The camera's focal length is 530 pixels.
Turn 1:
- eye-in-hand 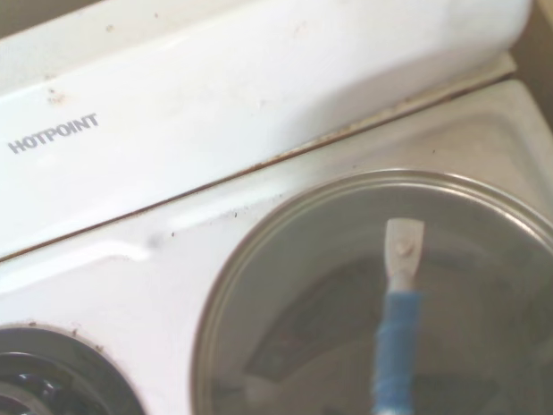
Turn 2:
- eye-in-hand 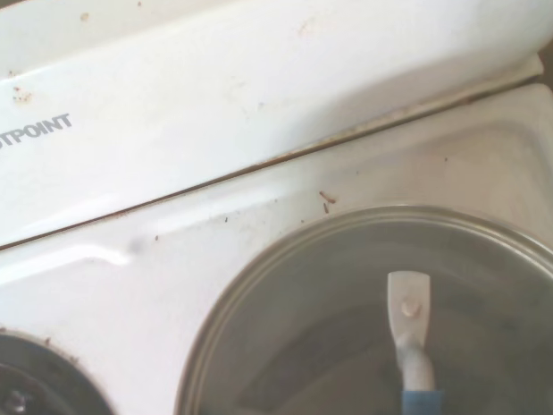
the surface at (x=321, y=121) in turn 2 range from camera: 28.3 cm
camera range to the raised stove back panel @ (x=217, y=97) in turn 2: 24.5 cm
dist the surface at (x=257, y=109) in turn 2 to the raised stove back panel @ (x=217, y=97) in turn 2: 2.4 cm
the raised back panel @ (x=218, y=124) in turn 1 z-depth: 29.4 cm
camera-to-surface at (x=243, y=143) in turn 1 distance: 31.4 cm
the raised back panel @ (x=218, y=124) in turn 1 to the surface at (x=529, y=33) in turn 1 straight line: 19.4 cm
